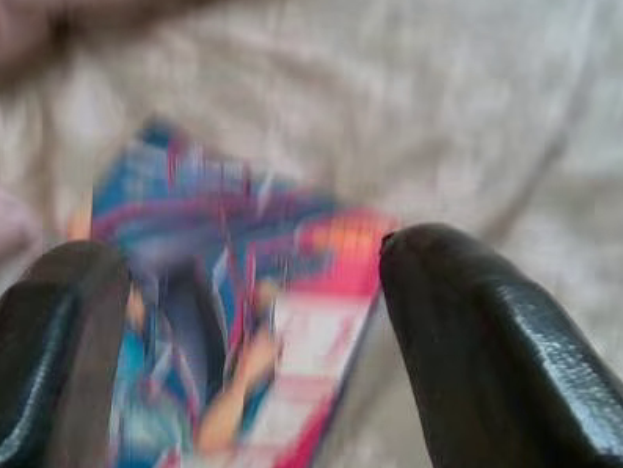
Question: If I'm looking through this camera, how far away is the book seen at [226, 396] in cm? Round it. Don't use digits.
Answer: Twenty-five centimetres

Question: If I'm looking through this camera, how far away is the spot at pixel [443, 58] in cm? Round it. Don't use digits.
Answer: Forty-three centimetres

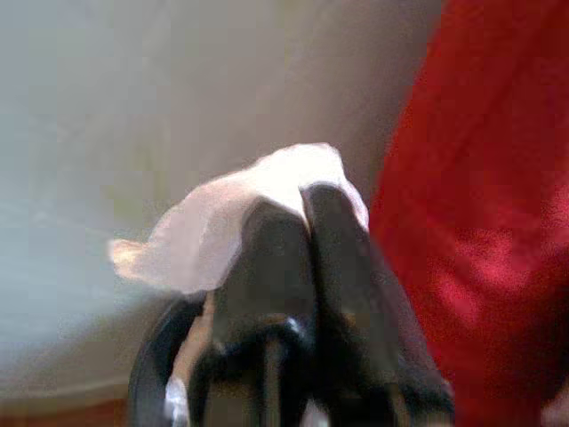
Question: If I'm looking through this camera, how far away is the spot at pixel [140, 69] in cm? Round it. Don't use digits.
Answer: Twenty-nine centimetres

Question: If I'm looking through this camera, how far away is the spot at pixel [62, 224] in cm? Round it. Don't use digits.
Answer: Thirty-eight centimetres

